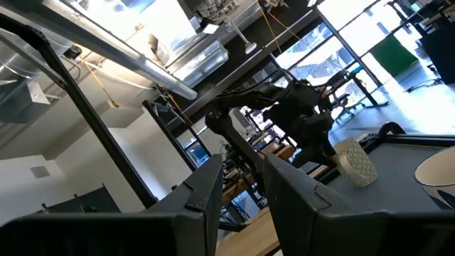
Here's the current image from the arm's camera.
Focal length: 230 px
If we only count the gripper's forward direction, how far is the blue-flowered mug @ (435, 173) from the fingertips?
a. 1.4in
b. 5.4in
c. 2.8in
b.
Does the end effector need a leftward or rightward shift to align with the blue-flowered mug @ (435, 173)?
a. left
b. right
b.
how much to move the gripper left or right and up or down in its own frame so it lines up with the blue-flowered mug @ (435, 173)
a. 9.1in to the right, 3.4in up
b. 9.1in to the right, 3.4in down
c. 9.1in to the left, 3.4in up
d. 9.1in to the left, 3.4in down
b.
